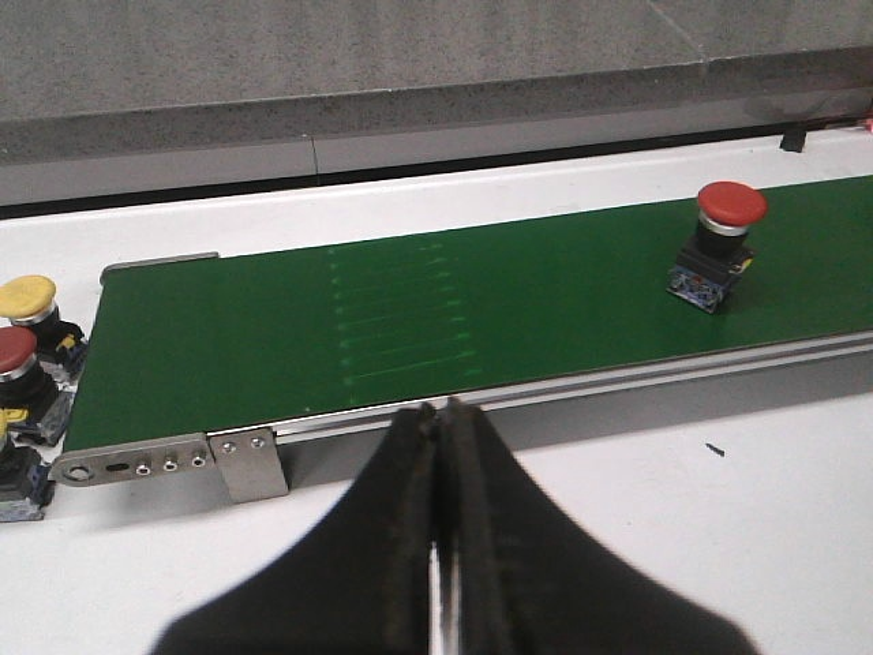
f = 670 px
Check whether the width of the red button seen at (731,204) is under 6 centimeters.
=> Yes.
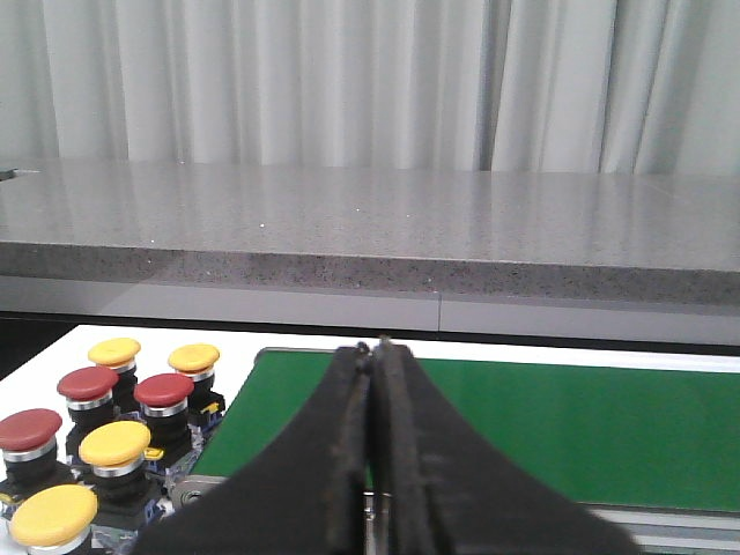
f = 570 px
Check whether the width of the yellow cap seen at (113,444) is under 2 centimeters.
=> No.
